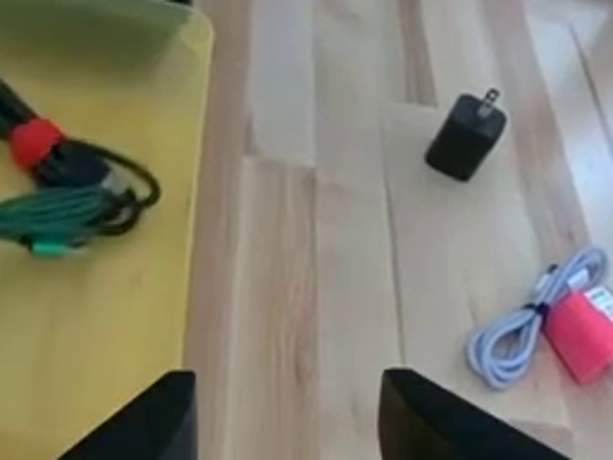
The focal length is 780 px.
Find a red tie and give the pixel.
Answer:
(39, 148)

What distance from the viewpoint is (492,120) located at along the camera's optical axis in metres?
0.47

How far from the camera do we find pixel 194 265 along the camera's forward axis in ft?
1.29

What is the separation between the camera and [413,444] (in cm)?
9.1

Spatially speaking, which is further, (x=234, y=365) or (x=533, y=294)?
(x=533, y=294)

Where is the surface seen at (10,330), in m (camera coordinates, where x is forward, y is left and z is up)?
(0.338, 0.135, -0.045)

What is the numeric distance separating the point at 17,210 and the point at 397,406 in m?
0.29

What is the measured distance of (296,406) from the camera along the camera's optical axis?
36.0 centimetres

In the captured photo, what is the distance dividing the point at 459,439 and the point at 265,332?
11.89 inches

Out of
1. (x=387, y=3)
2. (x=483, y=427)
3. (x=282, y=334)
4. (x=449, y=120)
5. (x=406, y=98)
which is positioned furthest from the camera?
(x=387, y=3)

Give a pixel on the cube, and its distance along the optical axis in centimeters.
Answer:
(466,137), 47.3 centimeters

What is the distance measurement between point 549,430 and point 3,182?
30.5 cm

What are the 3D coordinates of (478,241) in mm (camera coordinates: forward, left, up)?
(467, -99, -8)

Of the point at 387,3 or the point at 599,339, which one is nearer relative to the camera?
the point at 599,339

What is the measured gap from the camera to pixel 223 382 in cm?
35.6

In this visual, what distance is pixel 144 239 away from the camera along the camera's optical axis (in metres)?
0.39

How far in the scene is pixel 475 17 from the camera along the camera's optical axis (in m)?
0.62

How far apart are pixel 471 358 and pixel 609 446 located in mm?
81

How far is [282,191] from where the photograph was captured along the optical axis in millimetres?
445
